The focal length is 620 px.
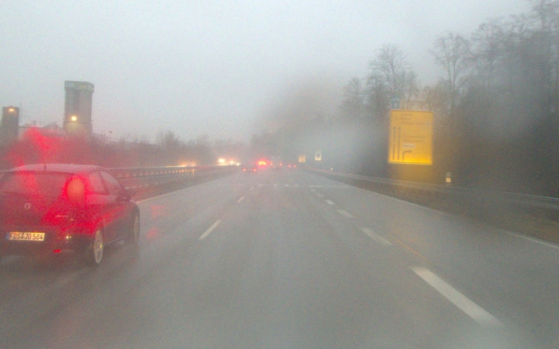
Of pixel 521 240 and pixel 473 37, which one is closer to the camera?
pixel 521 240

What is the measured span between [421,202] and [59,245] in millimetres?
36942

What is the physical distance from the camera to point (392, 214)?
42.4m

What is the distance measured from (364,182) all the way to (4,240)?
3649 cm

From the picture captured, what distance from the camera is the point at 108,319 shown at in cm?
623

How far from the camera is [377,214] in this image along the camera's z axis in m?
42.5

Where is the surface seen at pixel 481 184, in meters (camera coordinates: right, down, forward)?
(13.56, 0.64, 41.45)

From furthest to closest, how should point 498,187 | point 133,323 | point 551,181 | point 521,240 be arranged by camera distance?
point 498,187 → point 551,181 → point 521,240 → point 133,323

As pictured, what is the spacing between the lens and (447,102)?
4175 centimetres

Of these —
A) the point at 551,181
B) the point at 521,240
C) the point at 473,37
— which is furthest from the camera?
the point at 473,37

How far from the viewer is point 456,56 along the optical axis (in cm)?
4121

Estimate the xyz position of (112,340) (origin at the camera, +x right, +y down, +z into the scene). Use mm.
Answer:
(-1452, 1377, 5467)

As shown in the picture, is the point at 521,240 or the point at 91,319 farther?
the point at 521,240

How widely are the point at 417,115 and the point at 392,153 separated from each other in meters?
3.03

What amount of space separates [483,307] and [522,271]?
284 centimetres

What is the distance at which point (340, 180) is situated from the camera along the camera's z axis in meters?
42.7

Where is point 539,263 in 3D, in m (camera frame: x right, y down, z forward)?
(4.25, 1.39, 10.08)

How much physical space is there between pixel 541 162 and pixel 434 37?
10.9 metres

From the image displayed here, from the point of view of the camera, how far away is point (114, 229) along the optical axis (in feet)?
32.9

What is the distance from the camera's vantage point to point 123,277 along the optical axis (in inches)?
320

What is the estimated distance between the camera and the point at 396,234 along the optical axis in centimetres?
4235

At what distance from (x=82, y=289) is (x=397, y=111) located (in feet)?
121
